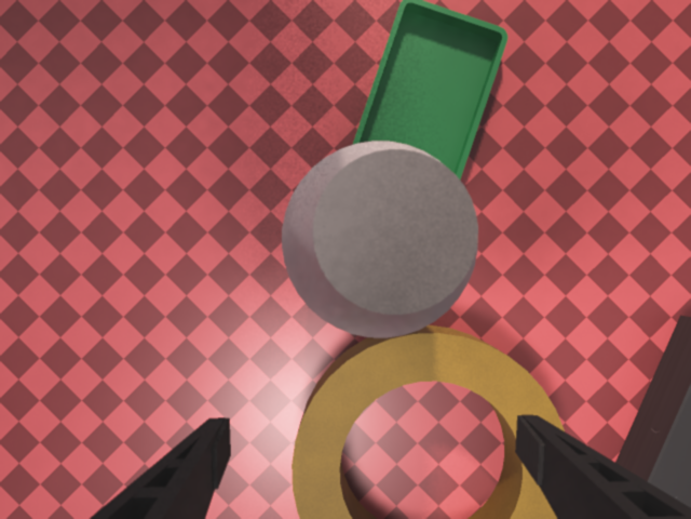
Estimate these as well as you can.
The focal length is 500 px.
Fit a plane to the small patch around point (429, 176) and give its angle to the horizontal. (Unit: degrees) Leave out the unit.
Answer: 0
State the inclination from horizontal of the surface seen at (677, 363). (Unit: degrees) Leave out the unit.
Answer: 90
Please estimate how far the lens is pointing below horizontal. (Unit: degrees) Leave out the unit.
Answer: 90
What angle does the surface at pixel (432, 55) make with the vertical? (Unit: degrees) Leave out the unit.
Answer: 90
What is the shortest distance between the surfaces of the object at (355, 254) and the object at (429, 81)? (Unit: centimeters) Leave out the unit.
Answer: 0.8
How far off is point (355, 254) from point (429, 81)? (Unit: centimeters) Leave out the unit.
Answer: 16.3
